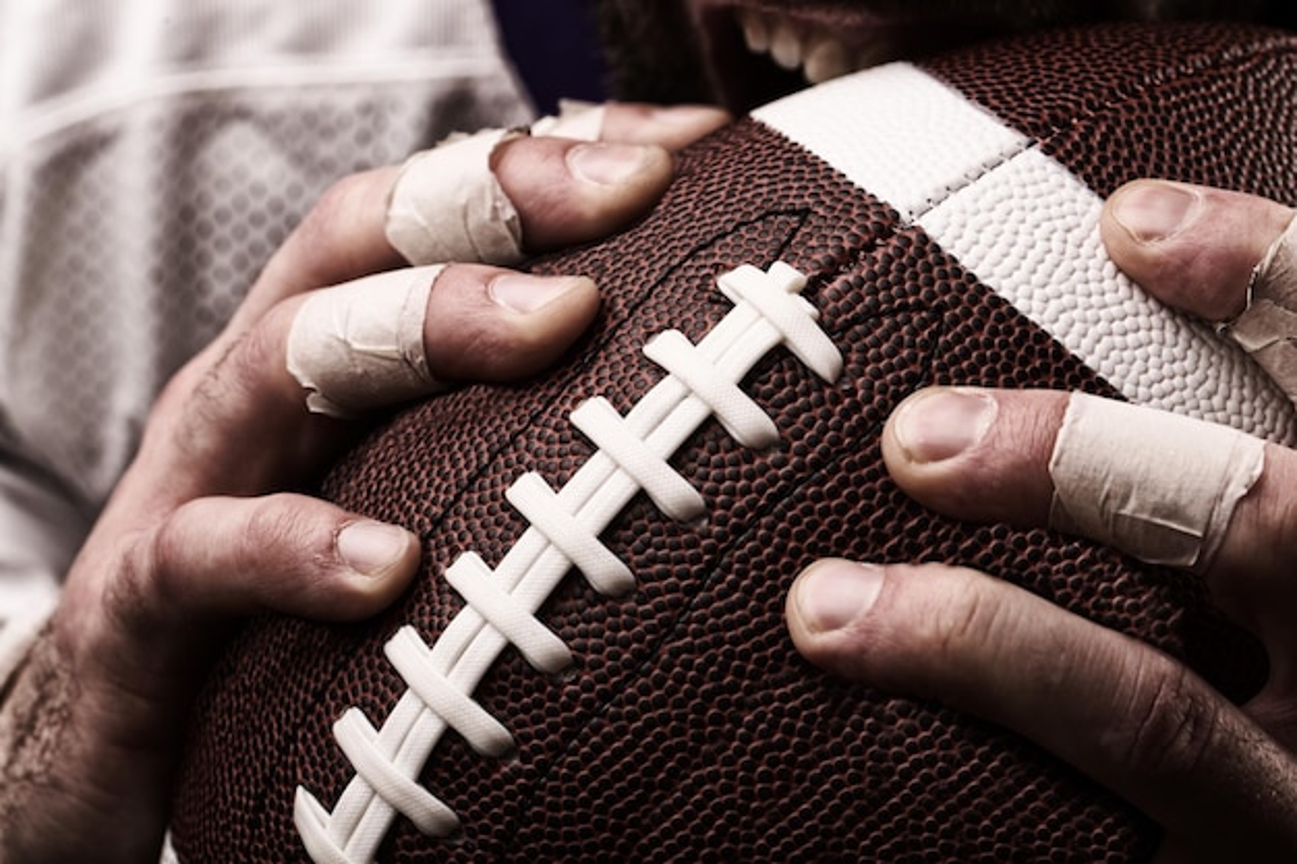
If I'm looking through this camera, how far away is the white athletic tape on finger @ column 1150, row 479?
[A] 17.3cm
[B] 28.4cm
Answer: B
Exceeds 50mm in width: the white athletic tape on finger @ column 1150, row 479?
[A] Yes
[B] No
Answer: B
